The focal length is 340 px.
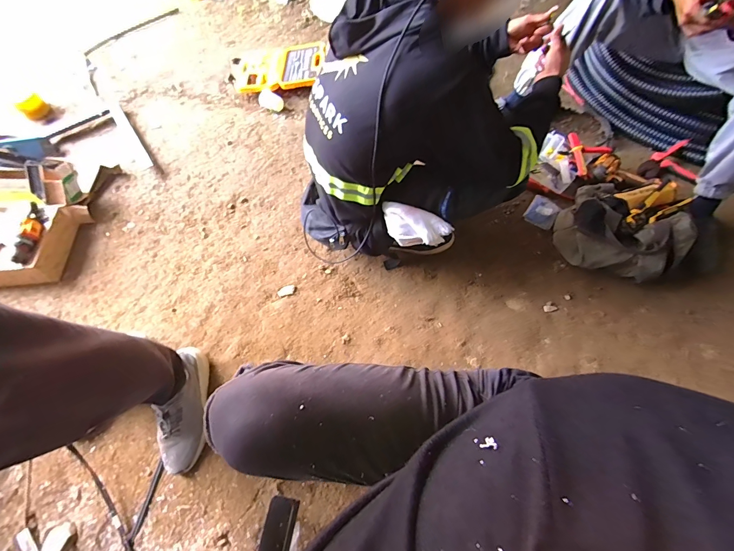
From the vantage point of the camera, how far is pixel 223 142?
131.0 centimetres

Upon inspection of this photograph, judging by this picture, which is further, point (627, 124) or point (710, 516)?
point (627, 124)

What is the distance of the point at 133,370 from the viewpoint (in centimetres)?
57.5

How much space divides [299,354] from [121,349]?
0.457 meters

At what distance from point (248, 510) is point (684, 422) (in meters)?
0.901

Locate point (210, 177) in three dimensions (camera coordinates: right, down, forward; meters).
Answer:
(-0.574, -0.358, 1.248)

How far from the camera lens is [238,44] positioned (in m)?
1.579

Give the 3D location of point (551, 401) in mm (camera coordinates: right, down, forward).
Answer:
(84, 57, 155)

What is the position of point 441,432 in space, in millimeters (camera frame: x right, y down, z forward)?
(39, 82, 177)

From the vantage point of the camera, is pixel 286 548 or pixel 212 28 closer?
pixel 286 548

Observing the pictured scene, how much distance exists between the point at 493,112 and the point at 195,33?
1.648 m

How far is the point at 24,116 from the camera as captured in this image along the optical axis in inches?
54.86

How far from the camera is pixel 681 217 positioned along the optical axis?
89.4cm

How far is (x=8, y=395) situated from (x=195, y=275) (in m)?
0.735

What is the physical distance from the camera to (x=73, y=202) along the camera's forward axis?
3.736 ft

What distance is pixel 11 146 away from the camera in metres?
1.121

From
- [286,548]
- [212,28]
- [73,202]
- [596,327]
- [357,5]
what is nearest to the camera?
[286,548]

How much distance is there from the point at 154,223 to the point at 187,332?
0.461 m

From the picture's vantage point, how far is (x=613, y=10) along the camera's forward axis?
998 millimetres

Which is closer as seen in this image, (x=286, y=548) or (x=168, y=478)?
(x=286, y=548)

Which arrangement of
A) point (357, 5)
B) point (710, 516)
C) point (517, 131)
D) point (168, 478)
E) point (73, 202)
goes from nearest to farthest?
point (710, 516) → point (357, 5) → point (517, 131) → point (168, 478) → point (73, 202)

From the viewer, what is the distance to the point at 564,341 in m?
0.924

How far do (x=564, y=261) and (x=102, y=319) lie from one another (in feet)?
4.549
